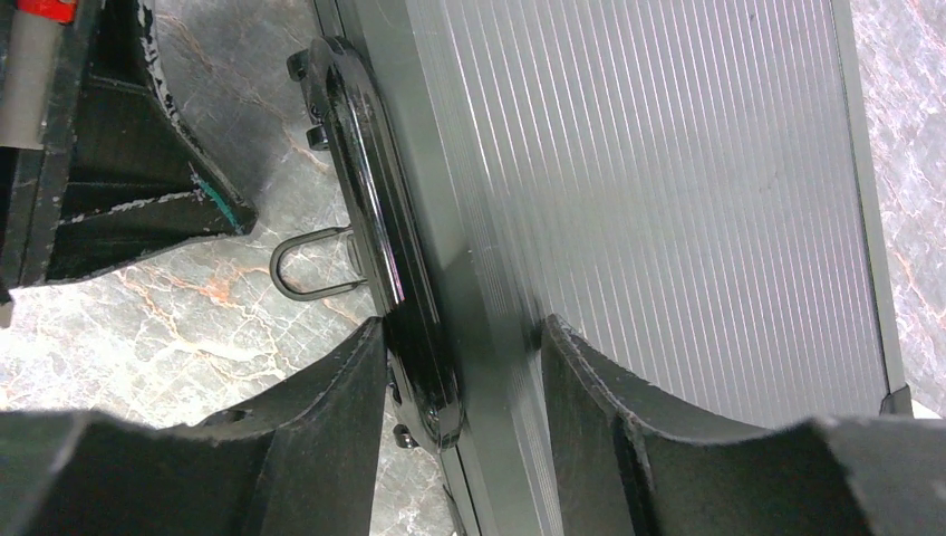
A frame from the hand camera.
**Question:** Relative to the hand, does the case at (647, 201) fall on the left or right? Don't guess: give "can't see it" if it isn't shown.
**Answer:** right

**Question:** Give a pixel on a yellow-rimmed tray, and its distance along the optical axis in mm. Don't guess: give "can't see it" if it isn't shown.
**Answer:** can't see it

